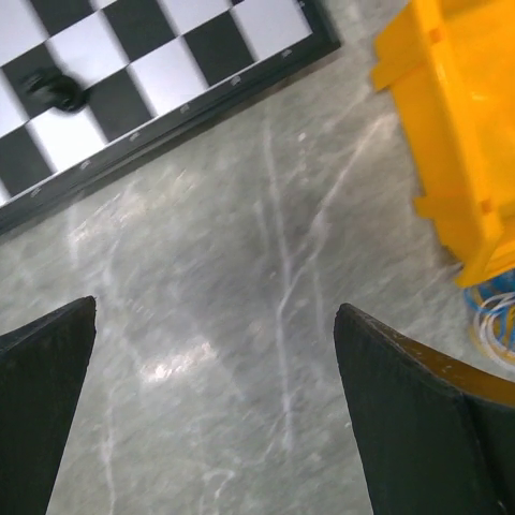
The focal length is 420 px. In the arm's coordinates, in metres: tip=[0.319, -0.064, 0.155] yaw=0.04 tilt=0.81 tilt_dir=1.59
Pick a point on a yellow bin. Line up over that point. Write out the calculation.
Yellow bin: pixel (479, 72)
Going straight down, the gripper lands at: (219, 270)
Offset right in the picture ~ 0.174 m
Offset up in the picture ~ 0.136 m
Picture right, in the arm's axes = (cos(yaw), sin(yaw)) = (cos(0.04), sin(0.04)) = (0.999, 0.040)
Picture up, in the arm's axes = (-sin(yaw), cos(yaw)) = (-0.040, 0.999)
Move = offset right * picture right + offset up * picture up = 0.174 * (0.999, 0.040) + 0.136 * (-0.040, 0.999) = (0.168, 0.143) m
Goal = tip + move = (0.319, -0.064) + (0.168, 0.143) = (0.487, 0.079) m
Length of the move = sqrt(0.168**2 + 0.143**2) = 0.221 m
Lined up to begin with (within 0.02 m)? 0.221 >= 0.02, so no
